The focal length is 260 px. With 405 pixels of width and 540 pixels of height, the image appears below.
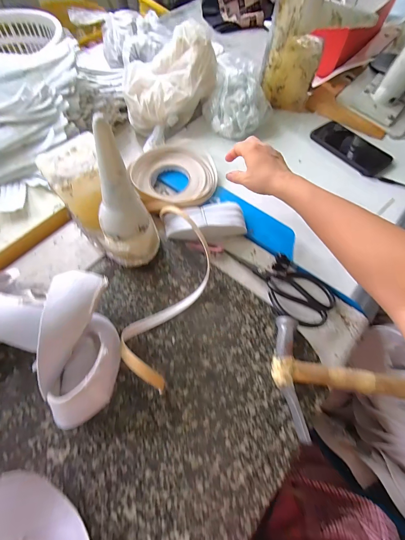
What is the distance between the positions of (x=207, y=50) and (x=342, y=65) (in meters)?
0.384

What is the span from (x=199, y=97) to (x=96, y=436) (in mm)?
638

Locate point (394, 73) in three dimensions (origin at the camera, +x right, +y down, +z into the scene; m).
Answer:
(0.421, -0.431, 0.569)

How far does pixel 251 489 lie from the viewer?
11.21 inches

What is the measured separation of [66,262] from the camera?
443 millimetres

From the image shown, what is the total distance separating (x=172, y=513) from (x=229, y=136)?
629mm

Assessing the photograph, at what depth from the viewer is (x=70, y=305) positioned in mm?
273

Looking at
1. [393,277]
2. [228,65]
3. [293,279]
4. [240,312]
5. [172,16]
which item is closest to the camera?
[393,277]

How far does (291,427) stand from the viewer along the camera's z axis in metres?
0.313

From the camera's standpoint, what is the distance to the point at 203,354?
1.158ft

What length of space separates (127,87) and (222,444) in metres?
0.662

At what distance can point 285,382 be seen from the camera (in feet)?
1.030

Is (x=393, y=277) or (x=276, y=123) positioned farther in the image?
(x=276, y=123)

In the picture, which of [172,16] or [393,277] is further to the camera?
[172,16]

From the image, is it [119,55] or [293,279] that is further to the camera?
[119,55]

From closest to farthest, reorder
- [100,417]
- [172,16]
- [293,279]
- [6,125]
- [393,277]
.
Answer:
[393,277] → [100,417] → [293,279] → [6,125] → [172,16]

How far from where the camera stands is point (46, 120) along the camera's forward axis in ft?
1.640

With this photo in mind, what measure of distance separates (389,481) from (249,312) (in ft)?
1.150

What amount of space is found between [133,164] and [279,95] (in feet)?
1.275

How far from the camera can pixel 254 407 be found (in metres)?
0.323

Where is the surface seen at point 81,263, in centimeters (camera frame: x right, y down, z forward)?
(-20.8, -1.2, 44.5)

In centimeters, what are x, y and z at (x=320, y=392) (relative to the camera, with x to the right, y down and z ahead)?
(15.1, 15.6, 33.2)

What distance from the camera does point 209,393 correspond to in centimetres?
33.0
